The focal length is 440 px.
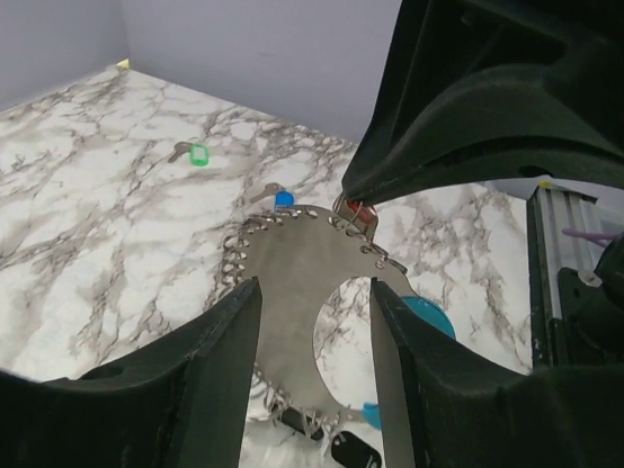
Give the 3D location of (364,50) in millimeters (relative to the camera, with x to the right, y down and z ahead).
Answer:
(79, -276, 658)

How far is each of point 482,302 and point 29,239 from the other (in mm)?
470

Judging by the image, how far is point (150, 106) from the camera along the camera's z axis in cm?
68.0

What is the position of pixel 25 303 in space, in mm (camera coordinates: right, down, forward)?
(-245, 59, 385)

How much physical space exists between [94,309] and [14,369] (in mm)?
72

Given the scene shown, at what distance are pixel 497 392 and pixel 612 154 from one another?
65 millimetres

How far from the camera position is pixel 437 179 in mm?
134

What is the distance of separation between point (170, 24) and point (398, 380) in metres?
0.796

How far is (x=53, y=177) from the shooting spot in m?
0.519

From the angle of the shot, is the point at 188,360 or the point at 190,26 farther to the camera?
the point at 190,26

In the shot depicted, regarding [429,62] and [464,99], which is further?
[429,62]

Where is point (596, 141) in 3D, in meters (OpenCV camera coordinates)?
(0.048, -0.016, 0.072)

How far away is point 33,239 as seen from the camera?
17.41 inches

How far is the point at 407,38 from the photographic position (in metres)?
0.145

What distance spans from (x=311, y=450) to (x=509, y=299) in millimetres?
285

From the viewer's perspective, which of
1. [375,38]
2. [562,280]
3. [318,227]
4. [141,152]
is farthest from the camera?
[375,38]

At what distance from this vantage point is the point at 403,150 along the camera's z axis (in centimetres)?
12.6

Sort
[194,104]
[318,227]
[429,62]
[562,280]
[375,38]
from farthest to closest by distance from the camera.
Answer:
[194,104] → [375,38] → [562,280] → [318,227] → [429,62]

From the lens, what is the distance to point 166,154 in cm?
59.0

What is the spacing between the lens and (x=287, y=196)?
554 mm

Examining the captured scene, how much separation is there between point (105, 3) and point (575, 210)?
0.806 m

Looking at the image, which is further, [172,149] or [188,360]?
[172,149]

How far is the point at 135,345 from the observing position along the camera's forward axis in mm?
371
